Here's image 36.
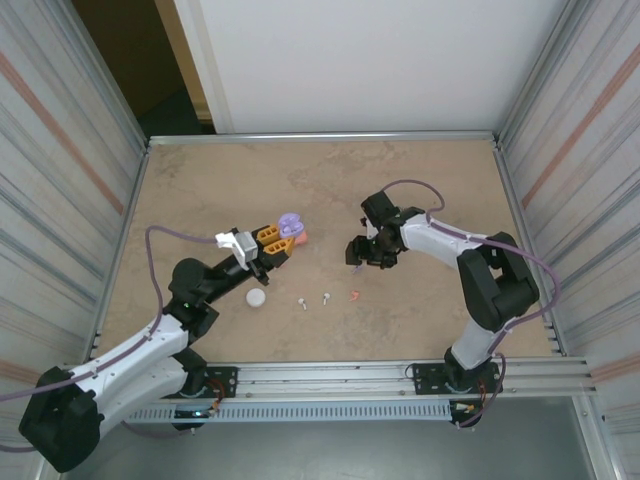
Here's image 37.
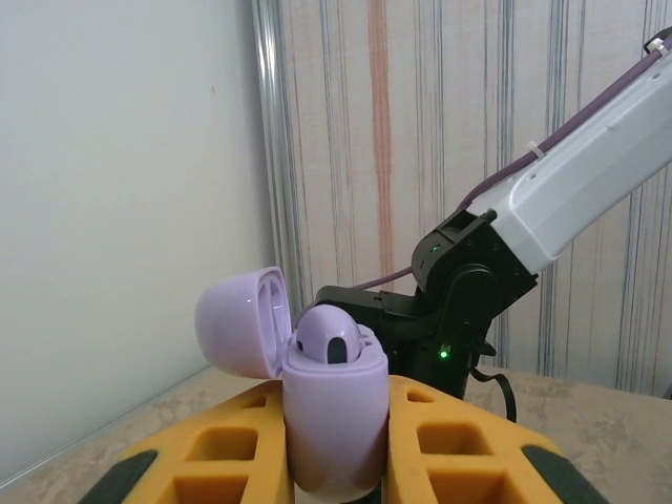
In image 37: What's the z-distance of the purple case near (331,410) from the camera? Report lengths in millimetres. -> 69mm.
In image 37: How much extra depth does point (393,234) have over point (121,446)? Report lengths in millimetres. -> 272mm.
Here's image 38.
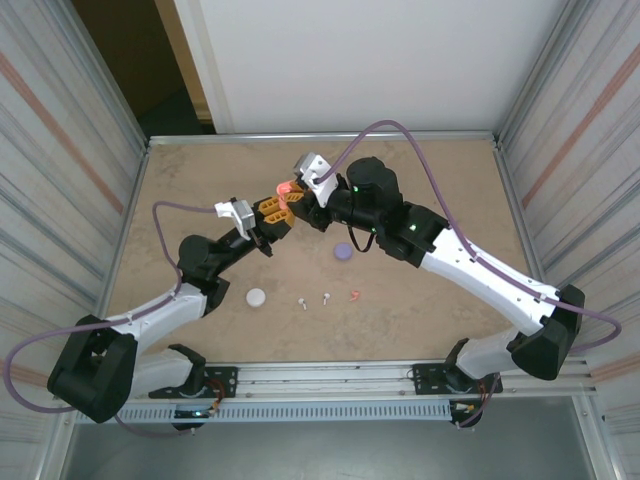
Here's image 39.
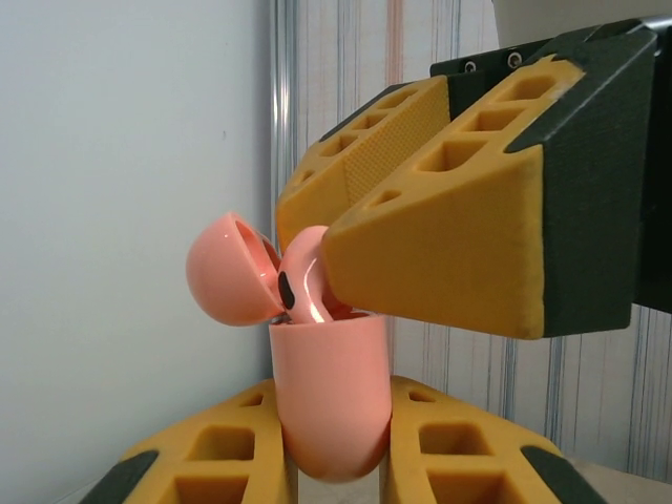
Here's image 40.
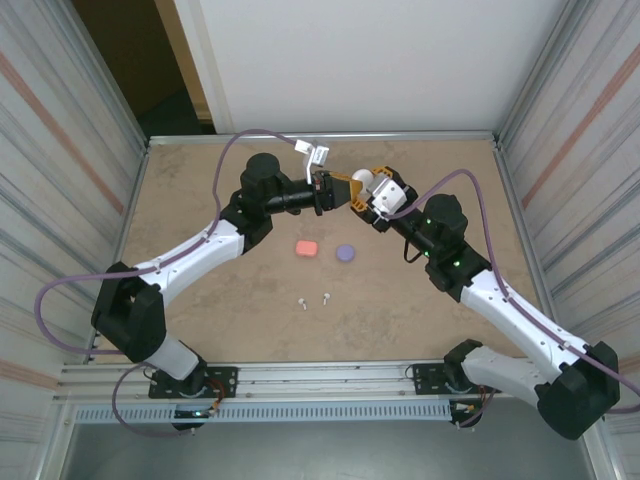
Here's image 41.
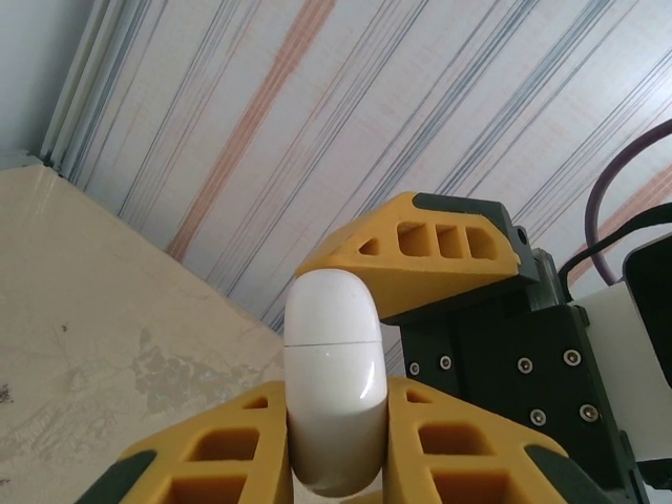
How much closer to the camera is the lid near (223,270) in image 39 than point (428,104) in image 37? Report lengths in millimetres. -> 667mm.
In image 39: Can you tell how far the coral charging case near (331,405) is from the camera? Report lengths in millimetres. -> 67mm.
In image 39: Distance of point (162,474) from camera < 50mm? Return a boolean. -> False
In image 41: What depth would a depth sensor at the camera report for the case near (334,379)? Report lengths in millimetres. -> 74mm.
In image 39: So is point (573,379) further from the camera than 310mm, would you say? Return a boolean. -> True
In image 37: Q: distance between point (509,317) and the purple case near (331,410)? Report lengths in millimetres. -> 744mm.
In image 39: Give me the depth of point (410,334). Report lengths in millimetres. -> 797mm.
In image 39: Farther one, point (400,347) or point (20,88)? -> Point (400,347).
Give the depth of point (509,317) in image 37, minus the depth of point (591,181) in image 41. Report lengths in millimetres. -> 163mm.
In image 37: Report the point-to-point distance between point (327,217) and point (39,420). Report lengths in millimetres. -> 611mm.
